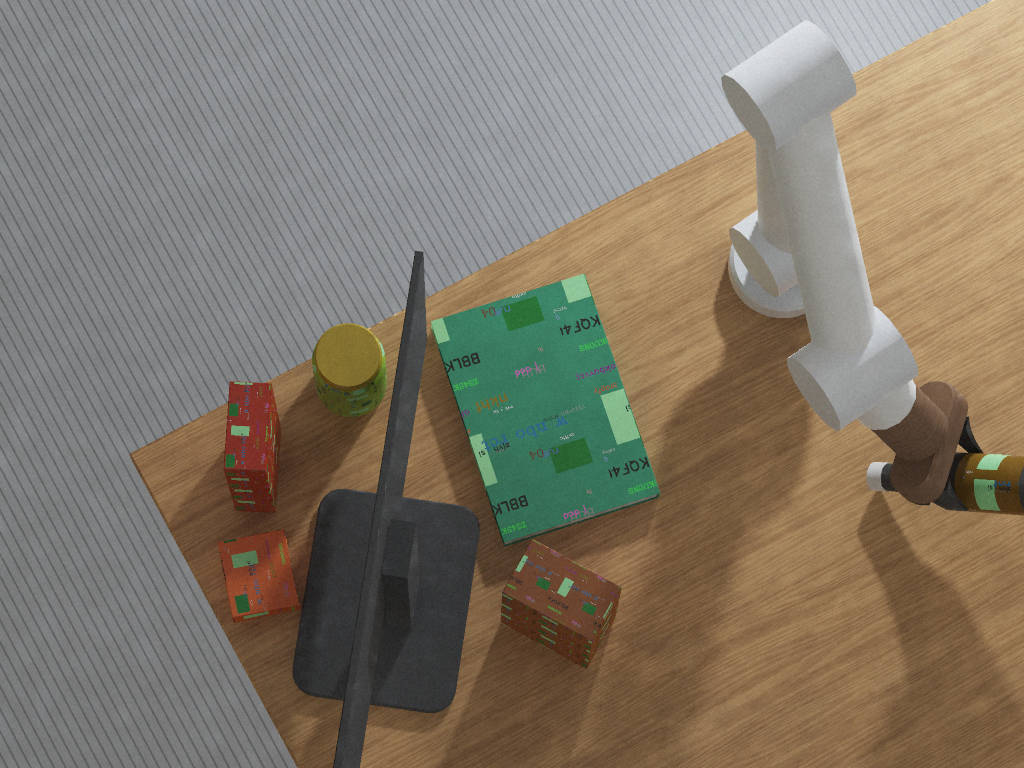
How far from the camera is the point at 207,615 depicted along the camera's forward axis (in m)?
4.45

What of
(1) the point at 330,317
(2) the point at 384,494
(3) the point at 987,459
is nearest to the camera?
(2) the point at 384,494

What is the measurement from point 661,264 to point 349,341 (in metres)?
0.37

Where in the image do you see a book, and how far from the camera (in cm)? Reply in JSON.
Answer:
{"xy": [544, 410], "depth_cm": 375.1}

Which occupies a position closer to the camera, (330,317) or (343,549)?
(343,549)

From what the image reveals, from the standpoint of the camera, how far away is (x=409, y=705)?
145.07 inches

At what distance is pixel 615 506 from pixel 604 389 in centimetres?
12.6

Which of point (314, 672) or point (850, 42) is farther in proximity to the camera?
point (850, 42)

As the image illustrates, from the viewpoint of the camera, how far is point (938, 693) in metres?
3.71

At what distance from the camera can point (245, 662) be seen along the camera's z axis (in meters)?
3.70

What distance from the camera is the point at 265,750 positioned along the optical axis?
4409 millimetres

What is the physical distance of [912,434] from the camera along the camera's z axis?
11.616ft

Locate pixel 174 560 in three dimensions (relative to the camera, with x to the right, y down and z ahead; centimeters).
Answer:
(-42.0, 22.0, 446.7)

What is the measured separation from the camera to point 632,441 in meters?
3.74

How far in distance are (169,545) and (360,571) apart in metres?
0.80

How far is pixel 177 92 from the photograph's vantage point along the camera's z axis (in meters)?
4.62

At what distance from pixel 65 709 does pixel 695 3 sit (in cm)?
121.6

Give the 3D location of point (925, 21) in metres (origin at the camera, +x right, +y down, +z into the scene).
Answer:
(0.536, -0.470, 4.657)
